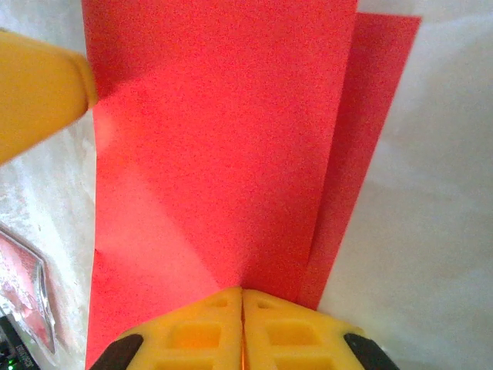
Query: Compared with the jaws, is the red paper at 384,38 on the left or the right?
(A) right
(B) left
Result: A
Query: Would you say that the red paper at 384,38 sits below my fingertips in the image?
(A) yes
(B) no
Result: B
